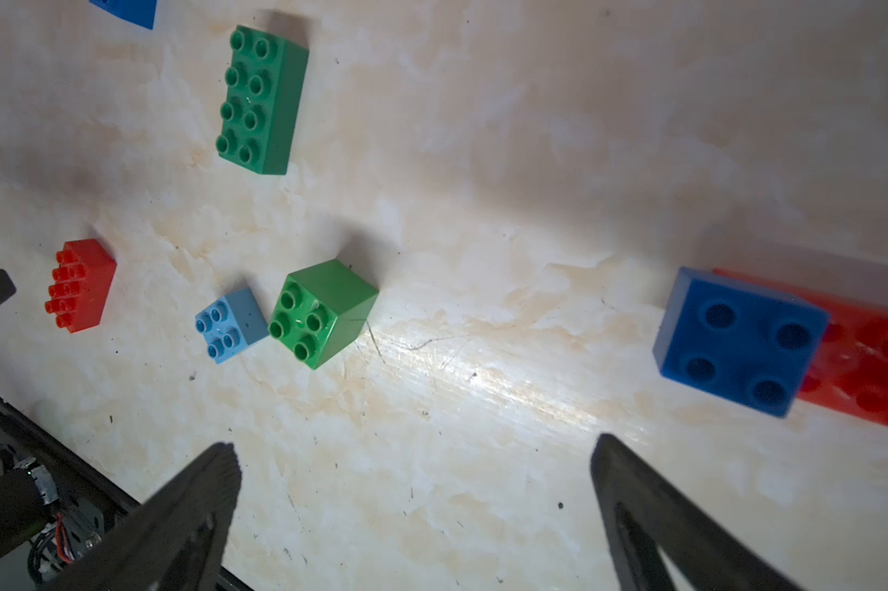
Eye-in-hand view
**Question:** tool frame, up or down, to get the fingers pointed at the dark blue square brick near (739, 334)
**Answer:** up

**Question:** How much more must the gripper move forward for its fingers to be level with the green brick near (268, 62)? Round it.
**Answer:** roughly 14 cm

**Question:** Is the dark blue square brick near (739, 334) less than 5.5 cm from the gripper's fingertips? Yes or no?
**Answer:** no

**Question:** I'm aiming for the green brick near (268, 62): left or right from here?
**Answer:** left

